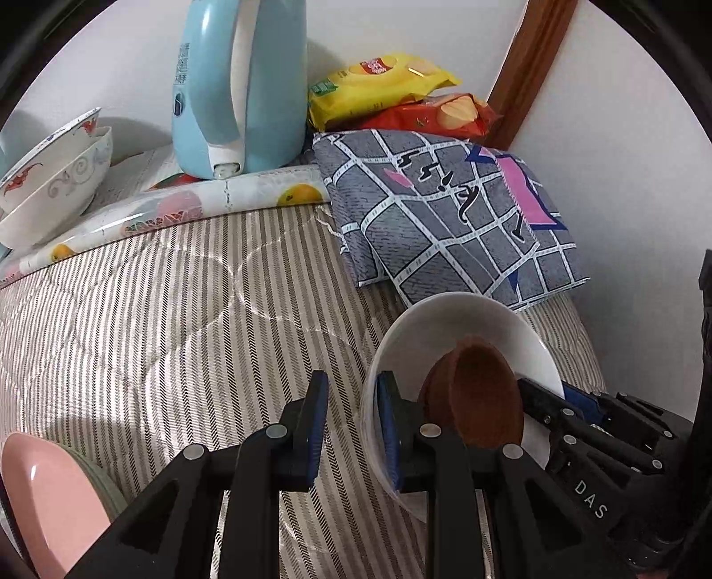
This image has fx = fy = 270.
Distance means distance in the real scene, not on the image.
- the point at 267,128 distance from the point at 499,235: 23.0 centimetres.
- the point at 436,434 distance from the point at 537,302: 23.6 centimetres.
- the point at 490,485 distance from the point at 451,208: 20.5 centimetres.
